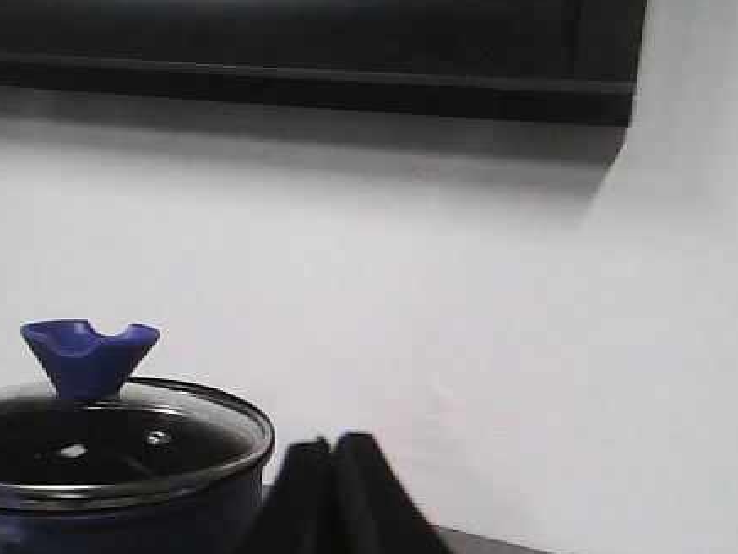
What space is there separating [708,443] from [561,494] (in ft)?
0.357

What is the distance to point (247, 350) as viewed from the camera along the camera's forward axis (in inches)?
26.67

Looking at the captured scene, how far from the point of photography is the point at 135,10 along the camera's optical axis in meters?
0.620

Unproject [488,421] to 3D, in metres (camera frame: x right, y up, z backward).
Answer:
(0.090, -0.109, -0.628)

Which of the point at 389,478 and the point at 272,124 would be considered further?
the point at 272,124

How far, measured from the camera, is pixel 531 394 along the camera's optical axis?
616 mm

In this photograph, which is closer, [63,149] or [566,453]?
[566,453]

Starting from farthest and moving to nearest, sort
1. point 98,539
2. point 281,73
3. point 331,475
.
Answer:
point 281,73 > point 98,539 > point 331,475

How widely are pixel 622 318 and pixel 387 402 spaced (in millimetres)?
187

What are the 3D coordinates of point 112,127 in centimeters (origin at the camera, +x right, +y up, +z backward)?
(-21.4, 12.5, -68.3)

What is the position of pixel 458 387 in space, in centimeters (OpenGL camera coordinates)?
(6.8, -8.4, -63.1)

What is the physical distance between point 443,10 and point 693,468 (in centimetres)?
36.0

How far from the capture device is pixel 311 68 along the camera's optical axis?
0.576 m

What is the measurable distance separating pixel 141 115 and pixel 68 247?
13.6cm

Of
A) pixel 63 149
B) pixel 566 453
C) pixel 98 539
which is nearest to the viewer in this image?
pixel 98 539

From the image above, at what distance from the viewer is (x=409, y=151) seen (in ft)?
2.018

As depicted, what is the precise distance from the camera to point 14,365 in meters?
0.748

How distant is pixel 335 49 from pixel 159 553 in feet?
1.213

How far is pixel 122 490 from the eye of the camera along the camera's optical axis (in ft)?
1.069

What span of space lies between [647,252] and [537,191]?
0.278ft

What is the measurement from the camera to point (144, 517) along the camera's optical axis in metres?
0.330

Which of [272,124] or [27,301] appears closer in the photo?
[272,124]

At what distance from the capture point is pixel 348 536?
88 millimetres
